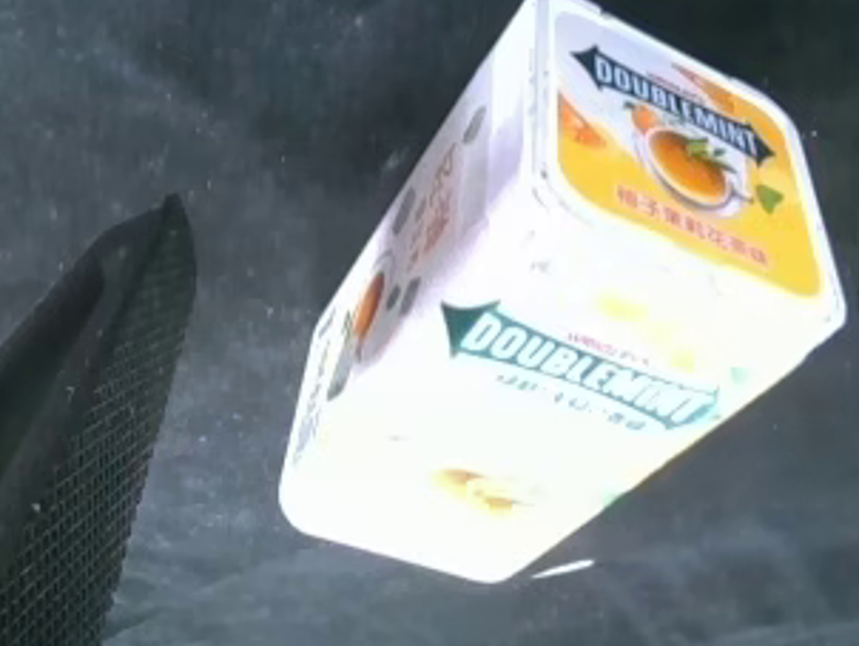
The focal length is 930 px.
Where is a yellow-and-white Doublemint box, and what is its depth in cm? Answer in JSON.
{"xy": [590, 291], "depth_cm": 9.2}
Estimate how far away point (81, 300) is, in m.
0.104
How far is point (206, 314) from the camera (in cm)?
16.2
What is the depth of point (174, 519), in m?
0.223
